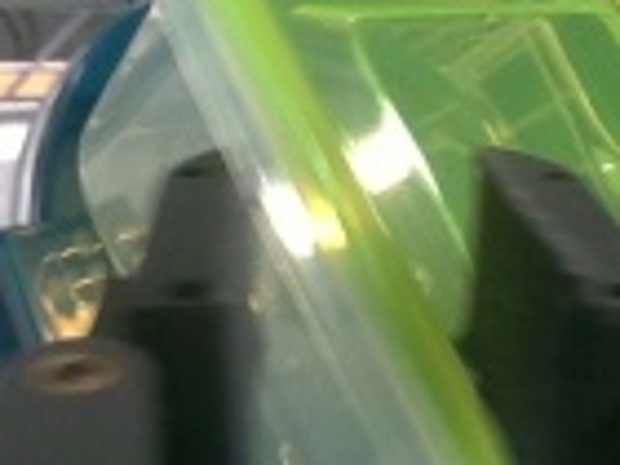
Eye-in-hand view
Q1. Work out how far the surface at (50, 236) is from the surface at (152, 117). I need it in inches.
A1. 0.8in

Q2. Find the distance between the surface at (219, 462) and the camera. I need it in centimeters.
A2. 8.6cm

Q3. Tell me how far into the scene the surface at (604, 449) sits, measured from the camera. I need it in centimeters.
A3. 8.6cm

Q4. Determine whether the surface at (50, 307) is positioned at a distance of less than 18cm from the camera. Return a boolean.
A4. true

